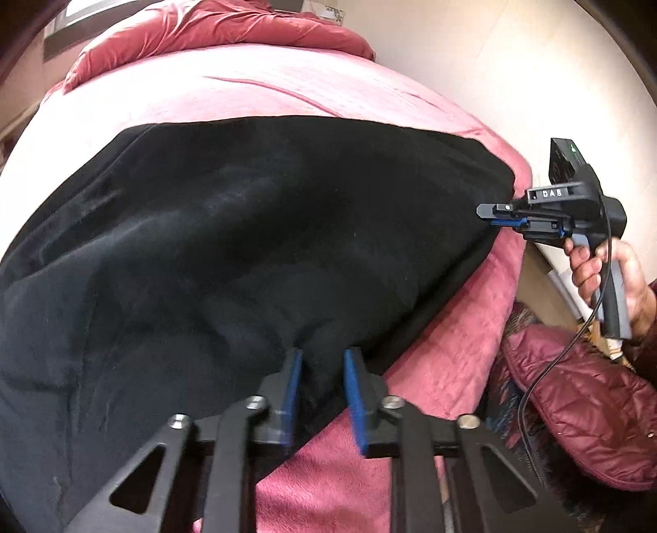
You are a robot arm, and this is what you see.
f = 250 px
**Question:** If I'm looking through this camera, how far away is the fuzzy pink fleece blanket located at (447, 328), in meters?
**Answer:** It's roughly 0.198 meters from the lens.

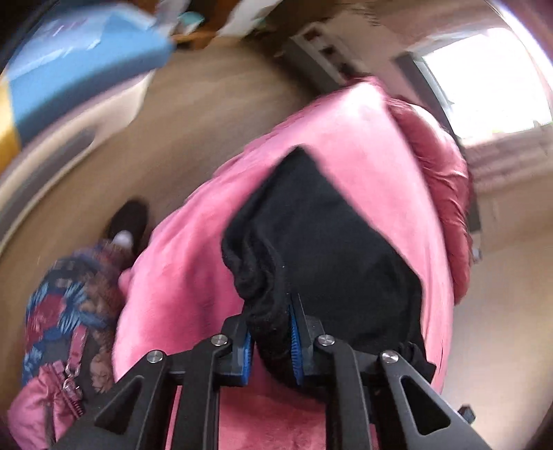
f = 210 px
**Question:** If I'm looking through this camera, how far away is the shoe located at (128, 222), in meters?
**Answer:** It's roughly 0.475 meters from the lens.

